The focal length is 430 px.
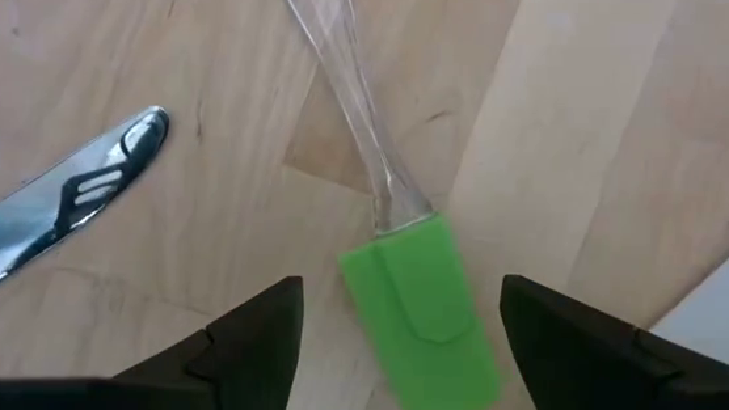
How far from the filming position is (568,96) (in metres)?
0.13

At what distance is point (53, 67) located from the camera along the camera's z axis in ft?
0.36

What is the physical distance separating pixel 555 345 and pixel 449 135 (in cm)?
6.7

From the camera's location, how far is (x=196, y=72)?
0.12 metres

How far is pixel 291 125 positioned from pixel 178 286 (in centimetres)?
5.5

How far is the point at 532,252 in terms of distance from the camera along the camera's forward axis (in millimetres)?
132

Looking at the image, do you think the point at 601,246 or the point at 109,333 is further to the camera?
the point at 601,246

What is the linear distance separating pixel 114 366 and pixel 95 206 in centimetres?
4.4

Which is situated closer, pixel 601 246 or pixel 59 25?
pixel 59 25

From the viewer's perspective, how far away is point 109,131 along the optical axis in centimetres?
11.1

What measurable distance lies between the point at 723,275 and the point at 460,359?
87 mm

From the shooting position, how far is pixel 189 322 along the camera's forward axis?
0.384ft

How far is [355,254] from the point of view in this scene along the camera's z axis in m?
0.12

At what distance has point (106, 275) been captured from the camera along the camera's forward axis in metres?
0.11

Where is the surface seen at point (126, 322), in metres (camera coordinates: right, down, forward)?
(-0.065, 0.032, 0.114)

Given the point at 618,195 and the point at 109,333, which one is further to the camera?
the point at 618,195

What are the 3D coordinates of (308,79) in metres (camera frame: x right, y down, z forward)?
(-0.016, -0.035, 0.119)

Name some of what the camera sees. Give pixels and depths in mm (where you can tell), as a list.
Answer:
- clear handle (386, 178)
- cream-handled table knife (45, 206): 109 mm
